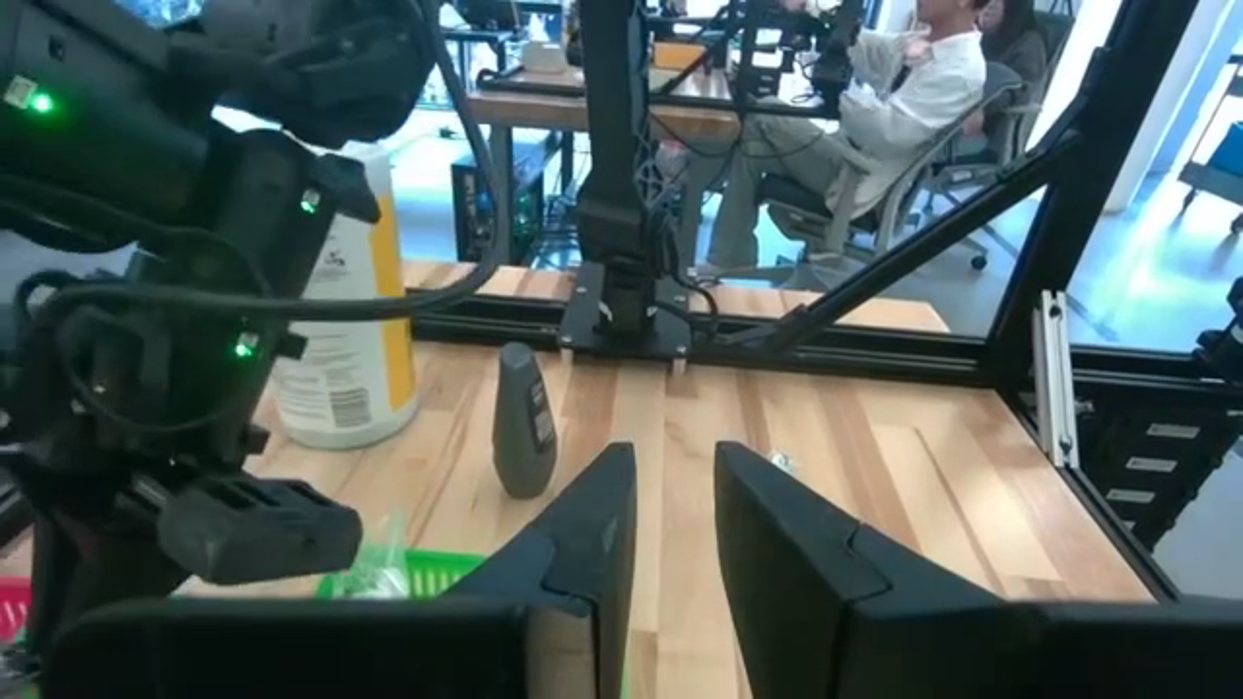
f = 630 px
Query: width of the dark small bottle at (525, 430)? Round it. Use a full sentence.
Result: The physical width of the dark small bottle at (525, 430) comes out to 4 cm.
